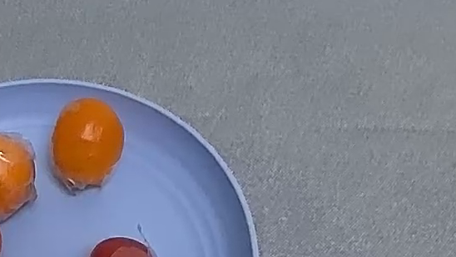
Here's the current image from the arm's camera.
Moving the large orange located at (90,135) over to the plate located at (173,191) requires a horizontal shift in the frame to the right.
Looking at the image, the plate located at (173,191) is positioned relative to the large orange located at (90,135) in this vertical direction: down.
